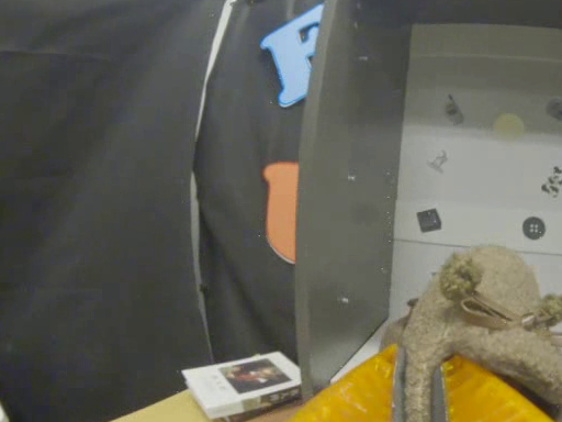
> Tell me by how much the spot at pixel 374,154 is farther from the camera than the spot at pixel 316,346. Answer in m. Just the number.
0.102
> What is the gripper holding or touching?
It seems to be holding a fuzzy, tan object that looks like a soft toy.
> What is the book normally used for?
Reading.
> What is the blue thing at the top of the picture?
It is a blue letter, partly hidden, that looks like an F or an R.
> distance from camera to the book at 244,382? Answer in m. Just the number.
0.712
